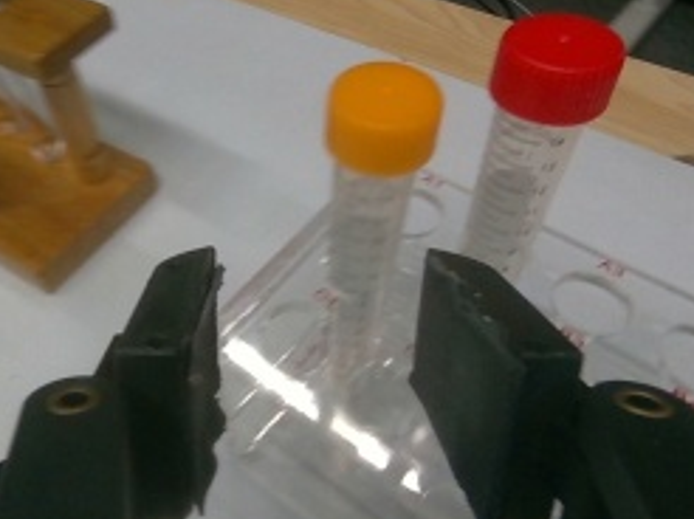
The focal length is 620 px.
Input: If the cap at x=559, y=57 were spun around to face directly away from the orange-capped tube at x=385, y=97, which side of the picture would it be facing, right or left?
Output: right
Input: Poking the cap at x=559, y=57 so it drifts away from the orange-capped tube: left or right side, as the camera sees it?
Output: left
Input: If a marble started at the wooden rack at x=7, y=170 and rolled straight toward the left edge of the photo, would it cross the photo's centre line?
Output: no
